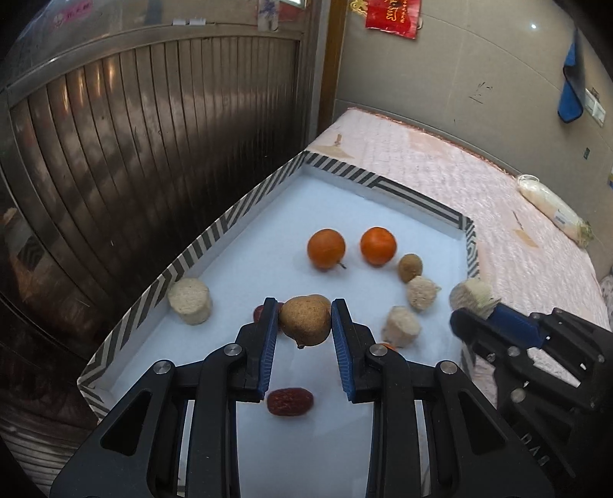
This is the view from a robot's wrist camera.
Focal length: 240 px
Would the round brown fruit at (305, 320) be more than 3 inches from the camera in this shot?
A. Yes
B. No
A
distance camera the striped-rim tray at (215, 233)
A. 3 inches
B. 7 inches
B
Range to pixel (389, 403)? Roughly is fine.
2 inches
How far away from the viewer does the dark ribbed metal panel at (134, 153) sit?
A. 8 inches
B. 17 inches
A
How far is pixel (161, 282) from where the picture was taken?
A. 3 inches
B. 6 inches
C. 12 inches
B
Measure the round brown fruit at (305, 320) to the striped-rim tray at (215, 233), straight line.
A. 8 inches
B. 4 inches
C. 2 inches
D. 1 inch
B
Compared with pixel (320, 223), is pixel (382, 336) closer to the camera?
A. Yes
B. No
A
